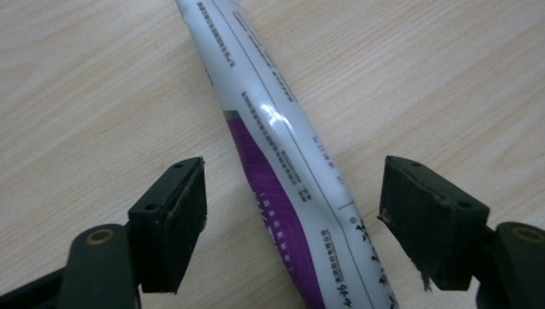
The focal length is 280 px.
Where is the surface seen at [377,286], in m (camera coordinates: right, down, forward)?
(0.034, 0.042, 0.089)

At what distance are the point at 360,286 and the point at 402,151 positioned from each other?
0.065m

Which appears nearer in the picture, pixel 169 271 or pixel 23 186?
pixel 169 271

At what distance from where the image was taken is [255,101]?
0.323 feet

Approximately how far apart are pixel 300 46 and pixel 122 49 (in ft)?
0.313

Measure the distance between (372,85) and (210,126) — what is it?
0.081 metres

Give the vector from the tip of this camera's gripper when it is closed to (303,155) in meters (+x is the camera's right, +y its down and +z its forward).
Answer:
(0.001, -0.007, -0.020)

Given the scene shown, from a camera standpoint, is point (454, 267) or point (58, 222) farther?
point (58, 222)

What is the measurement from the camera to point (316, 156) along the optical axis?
3.69 inches

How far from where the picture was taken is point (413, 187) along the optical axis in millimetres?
78

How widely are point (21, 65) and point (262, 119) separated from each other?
15.2 centimetres

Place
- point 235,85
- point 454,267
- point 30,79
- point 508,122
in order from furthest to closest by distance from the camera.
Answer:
1. point 30,79
2. point 508,122
3. point 235,85
4. point 454,267

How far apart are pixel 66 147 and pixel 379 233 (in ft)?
0.513

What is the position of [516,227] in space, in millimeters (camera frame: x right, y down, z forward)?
(55, 16, 63)

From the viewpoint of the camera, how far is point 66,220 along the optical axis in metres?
0.132

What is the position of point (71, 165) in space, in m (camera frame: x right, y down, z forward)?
(-0.100, 0.005, 0.138)

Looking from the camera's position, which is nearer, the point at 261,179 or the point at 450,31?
the point at 261,179

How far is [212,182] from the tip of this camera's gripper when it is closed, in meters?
0.041

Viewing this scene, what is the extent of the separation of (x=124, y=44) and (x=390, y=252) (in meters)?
0.168

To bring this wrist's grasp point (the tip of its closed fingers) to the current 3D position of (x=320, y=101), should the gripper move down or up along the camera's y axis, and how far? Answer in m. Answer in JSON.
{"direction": "up", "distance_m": 0.033}

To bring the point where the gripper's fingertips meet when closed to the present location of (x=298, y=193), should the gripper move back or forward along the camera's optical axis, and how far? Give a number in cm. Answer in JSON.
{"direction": "back", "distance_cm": 1.8}

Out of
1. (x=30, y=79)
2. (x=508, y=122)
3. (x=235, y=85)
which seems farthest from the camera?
(x=30, y=79)

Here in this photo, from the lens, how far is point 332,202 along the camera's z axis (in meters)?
0.091

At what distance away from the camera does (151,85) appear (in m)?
0.144

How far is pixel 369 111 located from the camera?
0.132 m

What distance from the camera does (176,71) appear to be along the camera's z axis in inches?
5.68

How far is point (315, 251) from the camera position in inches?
3.71
